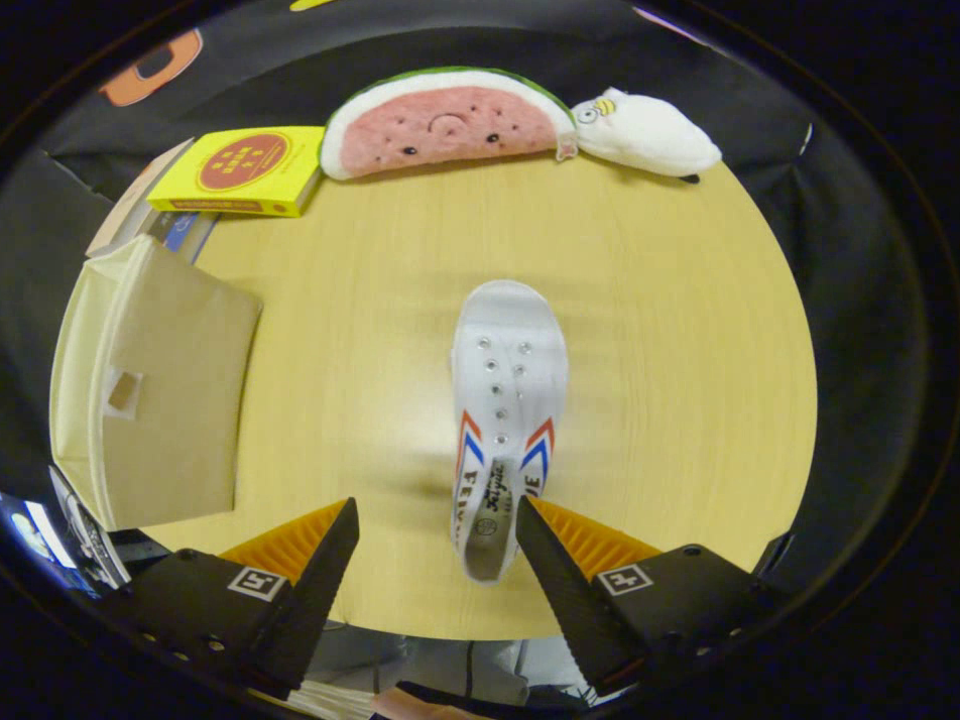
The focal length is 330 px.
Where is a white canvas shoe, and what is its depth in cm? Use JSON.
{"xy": [508, 340], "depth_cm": 21.2}
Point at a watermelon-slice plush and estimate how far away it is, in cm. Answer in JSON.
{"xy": [423, 131], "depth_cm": 23.8}
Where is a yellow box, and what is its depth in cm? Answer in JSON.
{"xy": [248, 171], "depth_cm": 27.9}
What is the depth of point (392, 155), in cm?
26.9
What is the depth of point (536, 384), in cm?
20.4
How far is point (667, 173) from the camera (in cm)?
25.4
